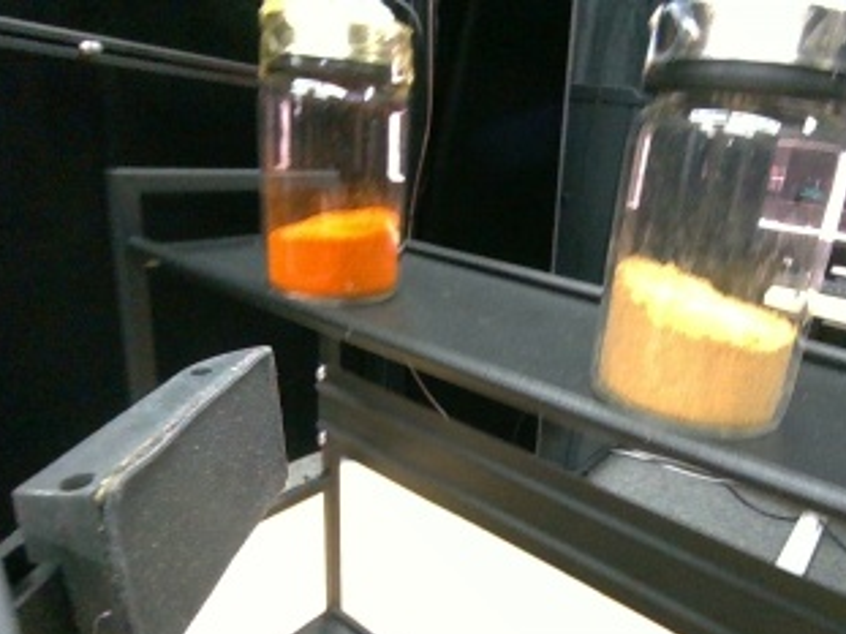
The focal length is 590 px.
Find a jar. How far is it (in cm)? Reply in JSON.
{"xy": [335, 72], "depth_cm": 20.6}
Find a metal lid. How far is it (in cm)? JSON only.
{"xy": [817, 34], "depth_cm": 12.1}
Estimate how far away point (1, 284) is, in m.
0.876
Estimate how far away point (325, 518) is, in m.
0.422
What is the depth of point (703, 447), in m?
0.131
